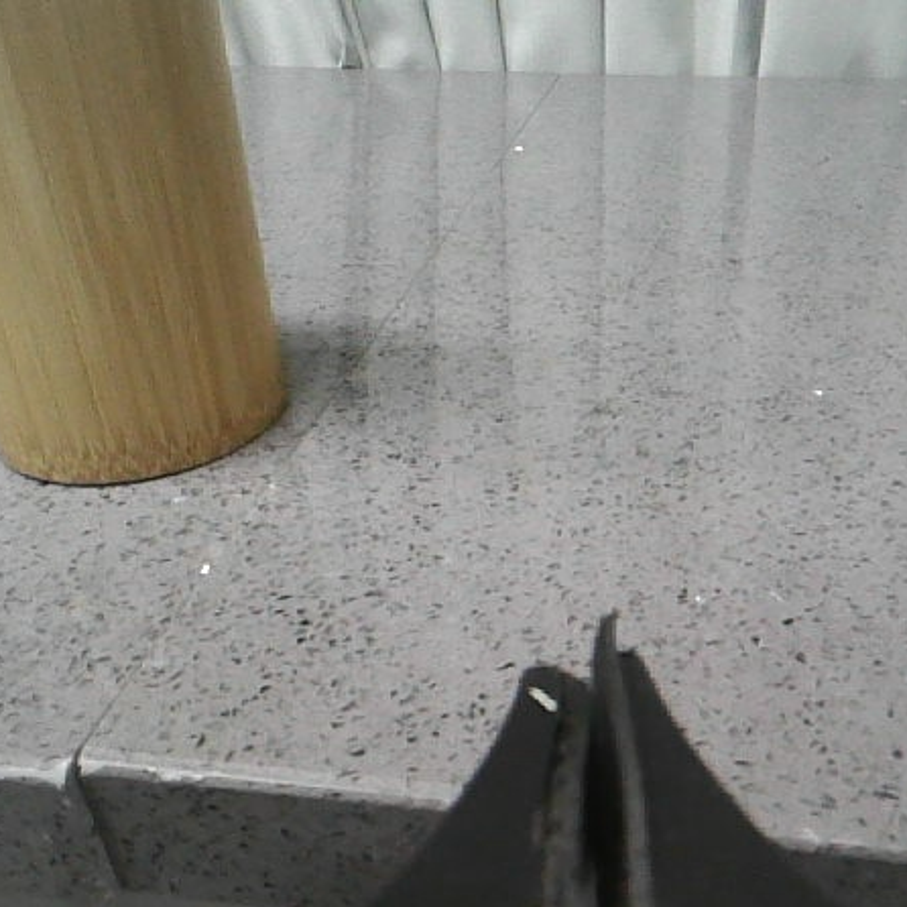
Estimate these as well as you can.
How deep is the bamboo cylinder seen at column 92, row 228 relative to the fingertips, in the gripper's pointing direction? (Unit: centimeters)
13.9 centimeters.
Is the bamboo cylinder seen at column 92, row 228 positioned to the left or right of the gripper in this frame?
Left.
